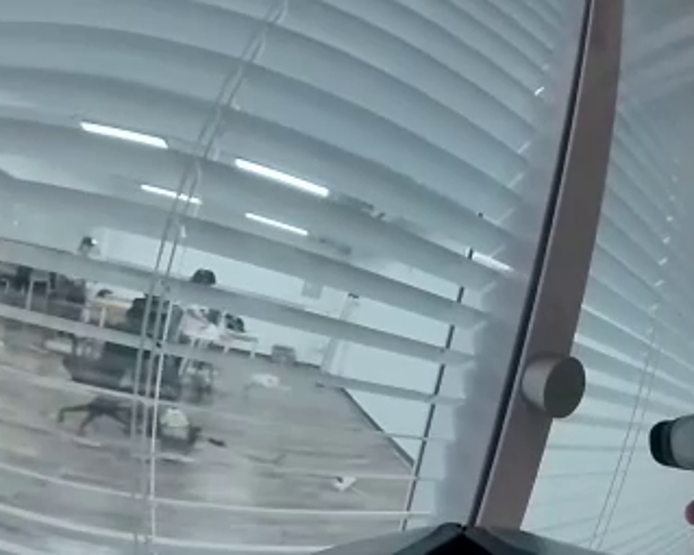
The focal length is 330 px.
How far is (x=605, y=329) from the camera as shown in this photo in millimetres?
177

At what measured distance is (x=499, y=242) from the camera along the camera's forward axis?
0.502 ft

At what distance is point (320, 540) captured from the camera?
0.414 feet

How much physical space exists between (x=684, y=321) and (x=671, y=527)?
0.991ft

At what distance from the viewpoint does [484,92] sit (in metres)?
0.157

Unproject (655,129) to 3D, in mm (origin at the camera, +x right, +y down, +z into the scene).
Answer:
(251, -153, 206)

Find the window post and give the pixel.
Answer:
(584, 140)

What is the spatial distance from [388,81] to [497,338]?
0.418 ft

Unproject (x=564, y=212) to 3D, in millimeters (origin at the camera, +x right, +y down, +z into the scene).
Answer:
(102, -38, 140)

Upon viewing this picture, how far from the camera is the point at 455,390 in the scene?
14.4cm

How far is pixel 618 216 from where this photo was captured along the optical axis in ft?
0.611

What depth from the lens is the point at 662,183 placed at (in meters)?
0.204

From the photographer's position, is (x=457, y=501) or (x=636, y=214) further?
(x=636, y=214)

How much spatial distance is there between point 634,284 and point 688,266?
113 millimetres

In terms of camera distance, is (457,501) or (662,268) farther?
(662,268)

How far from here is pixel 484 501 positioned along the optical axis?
11.5 cm

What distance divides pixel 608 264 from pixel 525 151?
0.103m

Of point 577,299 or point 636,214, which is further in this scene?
point 636,214
